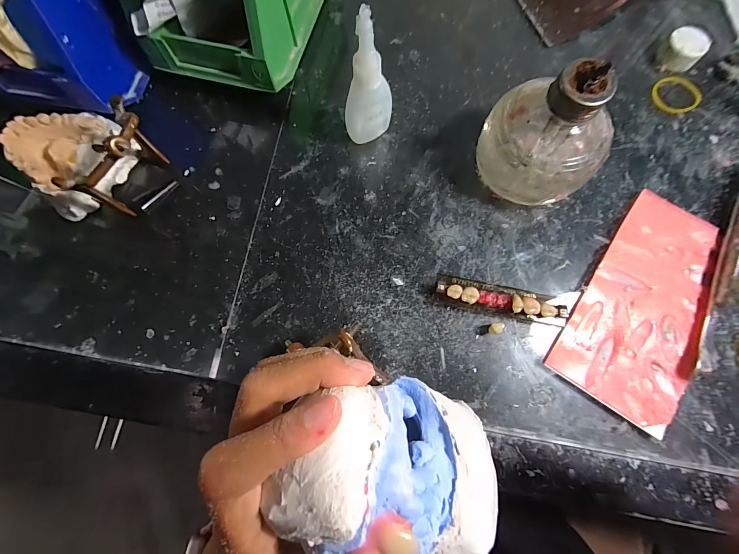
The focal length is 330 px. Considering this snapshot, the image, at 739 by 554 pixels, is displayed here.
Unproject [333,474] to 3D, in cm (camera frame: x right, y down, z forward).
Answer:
(-1.1, 6.0, 9.9)

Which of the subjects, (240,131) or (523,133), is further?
(240,131)

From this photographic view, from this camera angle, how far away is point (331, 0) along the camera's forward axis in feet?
0.935

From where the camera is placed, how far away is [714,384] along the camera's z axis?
0.657 feet

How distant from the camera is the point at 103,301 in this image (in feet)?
0.735

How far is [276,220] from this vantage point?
0.776 feet

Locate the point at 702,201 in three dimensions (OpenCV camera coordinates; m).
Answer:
(0.236, -0.053, 0.232)

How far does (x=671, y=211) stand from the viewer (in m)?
0.227

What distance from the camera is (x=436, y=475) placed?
4.70 inches

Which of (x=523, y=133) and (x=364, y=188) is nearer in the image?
(x=523, y=133)

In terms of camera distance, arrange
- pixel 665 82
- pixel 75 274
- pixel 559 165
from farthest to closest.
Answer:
pixel 665 82
pixel 75 274
pixel 559 165

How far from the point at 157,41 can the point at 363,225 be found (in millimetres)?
194

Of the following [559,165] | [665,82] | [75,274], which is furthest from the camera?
[665,82]

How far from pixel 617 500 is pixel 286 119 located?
1.112 ft

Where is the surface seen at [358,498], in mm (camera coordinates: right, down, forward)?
(-3, 67, 99)

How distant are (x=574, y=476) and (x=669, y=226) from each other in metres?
0.178

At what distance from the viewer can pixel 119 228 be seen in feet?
0.781

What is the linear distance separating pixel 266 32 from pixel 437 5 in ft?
0.527

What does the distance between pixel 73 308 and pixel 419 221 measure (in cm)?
24.5

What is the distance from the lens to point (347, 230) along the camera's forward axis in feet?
0.768

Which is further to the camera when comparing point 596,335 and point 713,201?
point 713,201

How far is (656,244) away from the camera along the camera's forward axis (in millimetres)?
223

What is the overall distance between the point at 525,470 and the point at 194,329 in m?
0.227
